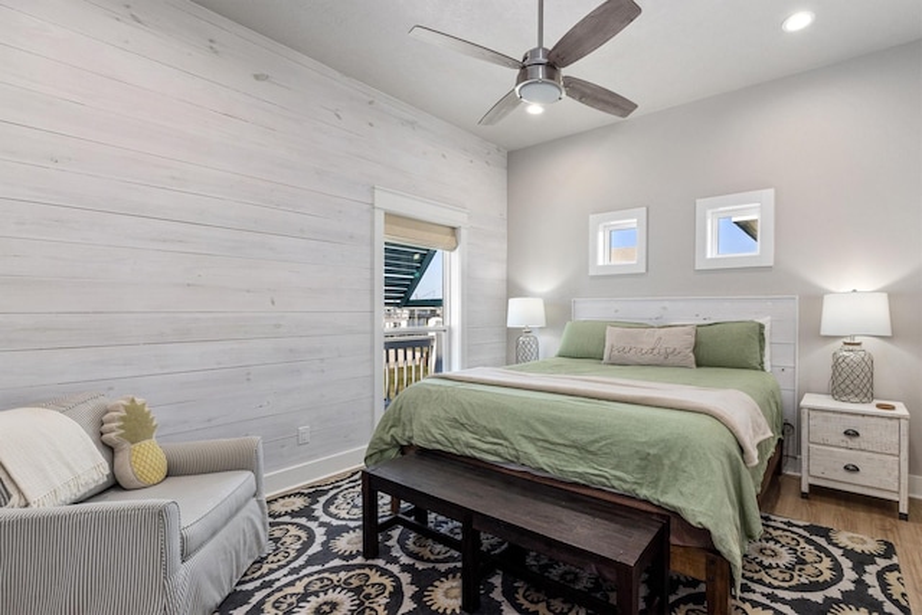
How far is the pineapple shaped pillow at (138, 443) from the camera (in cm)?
184.9
